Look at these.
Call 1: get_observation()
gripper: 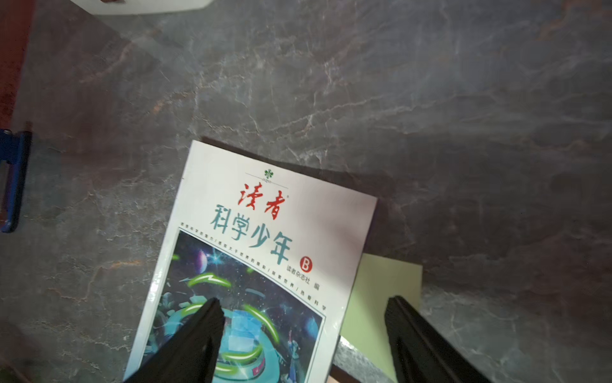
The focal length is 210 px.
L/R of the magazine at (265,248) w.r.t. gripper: left
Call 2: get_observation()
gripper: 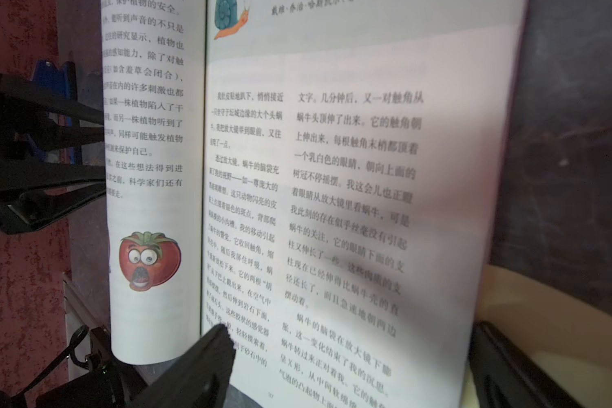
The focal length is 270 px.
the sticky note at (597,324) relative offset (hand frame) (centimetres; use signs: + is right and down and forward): [7.0, -2.0, -0.9]
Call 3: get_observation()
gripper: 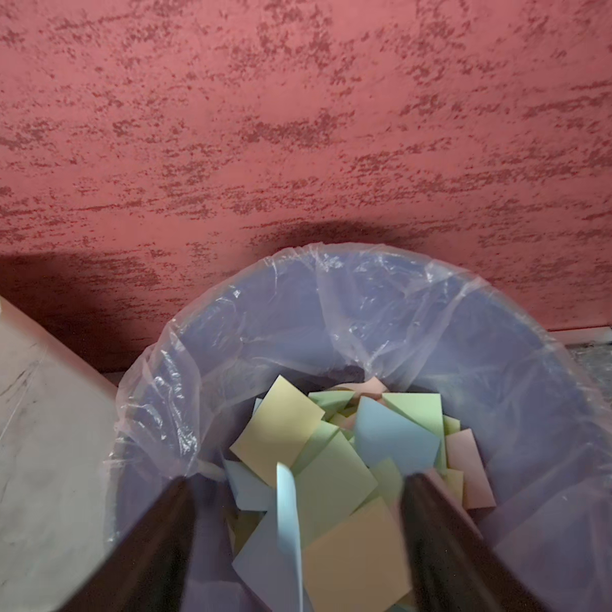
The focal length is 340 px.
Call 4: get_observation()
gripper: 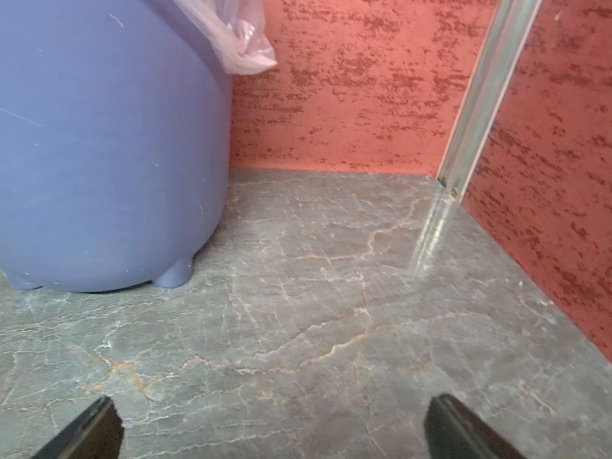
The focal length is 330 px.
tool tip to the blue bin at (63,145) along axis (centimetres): 11.2
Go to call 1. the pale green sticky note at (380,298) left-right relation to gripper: right
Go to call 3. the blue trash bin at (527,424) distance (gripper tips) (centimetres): 17.9
